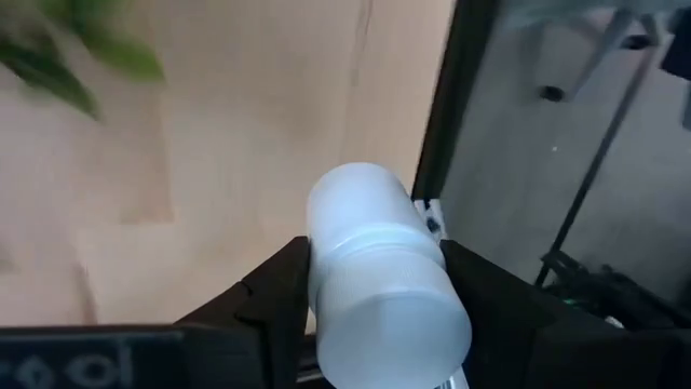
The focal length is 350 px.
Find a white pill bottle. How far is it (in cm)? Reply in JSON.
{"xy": [380, 271], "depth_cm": 7.9}
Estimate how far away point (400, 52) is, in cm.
19.0
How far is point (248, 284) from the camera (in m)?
0.073
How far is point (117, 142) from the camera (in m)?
0.160
